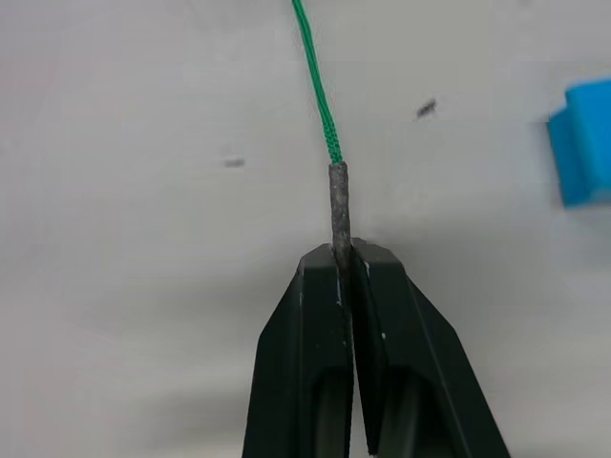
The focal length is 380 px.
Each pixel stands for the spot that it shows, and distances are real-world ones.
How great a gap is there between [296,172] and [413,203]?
35mm

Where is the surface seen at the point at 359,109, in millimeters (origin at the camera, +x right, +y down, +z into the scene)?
(16, -35, 113)

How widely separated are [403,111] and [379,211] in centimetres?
3.3

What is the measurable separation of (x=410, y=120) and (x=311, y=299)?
0.069 meters

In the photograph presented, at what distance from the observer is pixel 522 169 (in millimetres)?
109

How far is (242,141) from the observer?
0.372ft

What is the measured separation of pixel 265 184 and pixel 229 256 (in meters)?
0.023

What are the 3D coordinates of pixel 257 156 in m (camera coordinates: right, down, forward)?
(-0.014, -0.021, 0.112)

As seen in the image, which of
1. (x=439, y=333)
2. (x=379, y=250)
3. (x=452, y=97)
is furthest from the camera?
(x=452, y=97)

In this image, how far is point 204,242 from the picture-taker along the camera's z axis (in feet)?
0.353

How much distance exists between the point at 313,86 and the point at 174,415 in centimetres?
10.2

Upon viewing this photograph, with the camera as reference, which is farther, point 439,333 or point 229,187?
point 229,187

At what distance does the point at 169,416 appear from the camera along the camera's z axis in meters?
0.099

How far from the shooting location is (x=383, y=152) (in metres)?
0.110

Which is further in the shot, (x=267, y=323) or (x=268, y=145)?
(x=268, y=145)

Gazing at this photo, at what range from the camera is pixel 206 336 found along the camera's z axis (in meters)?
0.102

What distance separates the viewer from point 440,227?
105 mm

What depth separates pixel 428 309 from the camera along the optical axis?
0.070m

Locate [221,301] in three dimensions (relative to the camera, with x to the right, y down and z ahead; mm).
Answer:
(-23, 21, 103)

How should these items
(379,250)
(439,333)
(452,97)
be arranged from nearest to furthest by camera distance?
(439,333) < (379,250) < (452,97)

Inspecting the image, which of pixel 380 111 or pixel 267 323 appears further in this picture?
pixel 380 111

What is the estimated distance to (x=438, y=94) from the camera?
4.51 inches

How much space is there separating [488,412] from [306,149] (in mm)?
80
